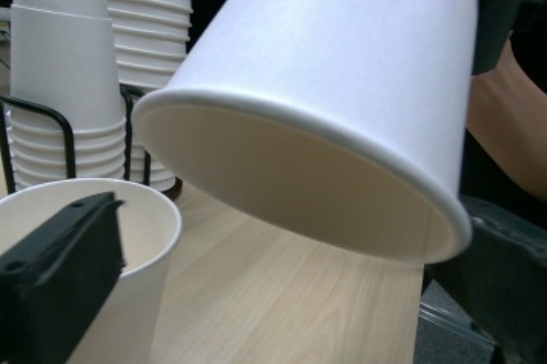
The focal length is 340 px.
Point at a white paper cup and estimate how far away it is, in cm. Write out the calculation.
Pixel: (63, 76)
Endpoints: (66, 16), (66, 119)
Apparent size = 119 - 16 = 103 px
Real size: about 6.6 cm
Distance = focal length * real size / apparent size = 340 * 6.6 / 103 = 21.8 cm
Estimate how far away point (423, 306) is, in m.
1.09
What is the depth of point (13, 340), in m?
0.06
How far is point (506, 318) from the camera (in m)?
0.07
